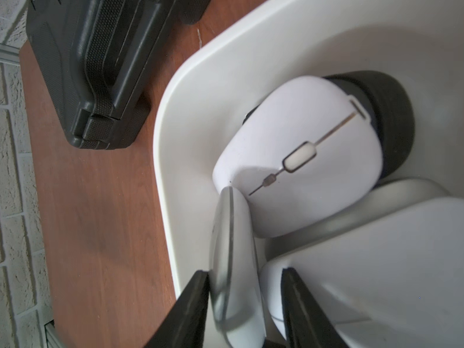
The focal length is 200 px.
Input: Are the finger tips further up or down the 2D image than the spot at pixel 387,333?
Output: Up.
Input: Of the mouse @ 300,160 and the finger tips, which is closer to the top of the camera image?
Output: The mouse @ 300,160.
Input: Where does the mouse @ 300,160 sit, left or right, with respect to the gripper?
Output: Right.
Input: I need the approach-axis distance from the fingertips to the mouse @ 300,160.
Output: Around 1.6 cm.
